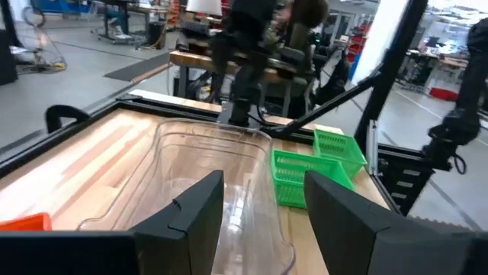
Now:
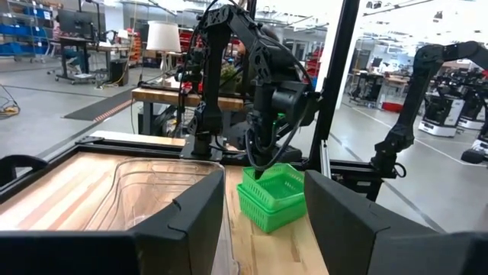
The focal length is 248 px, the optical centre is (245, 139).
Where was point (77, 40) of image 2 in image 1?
[118, 0]
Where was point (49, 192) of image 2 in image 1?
[91, 144]
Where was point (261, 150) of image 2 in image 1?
moved
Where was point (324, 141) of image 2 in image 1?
[373, 122]
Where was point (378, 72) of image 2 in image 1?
[432, 54]
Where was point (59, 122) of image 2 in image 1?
[100, 80]
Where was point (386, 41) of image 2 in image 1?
[448, 18]
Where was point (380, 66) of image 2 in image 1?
[436, 47]
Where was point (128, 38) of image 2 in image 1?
[167, 0]
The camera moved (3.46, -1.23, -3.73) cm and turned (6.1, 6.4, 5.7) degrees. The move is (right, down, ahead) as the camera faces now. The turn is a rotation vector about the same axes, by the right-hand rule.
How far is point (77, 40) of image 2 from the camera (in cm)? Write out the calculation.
Same point in image 1: (118, 0)
Lens distortion: small
With the camera's turn undone = (118, 0) rotated by (-6.1, -6.4, -5.7) degrees = (76, 39)
Shift in x = 76 - 77 = -1 px, too small to triangulate
Estimated depth ~ 471.5 cm
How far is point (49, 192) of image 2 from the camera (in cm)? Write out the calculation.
Same point in image 1: (91, 144)
Lens distortion: small
With the camera's turn undone = (91, 144) rotated by (-6.1, -6.4, -5.7) degrees = (50, 190)
Shift in y = 190 - 192 = -2 px, too small to triangulate
Estimated depth ~ 54.8 cm
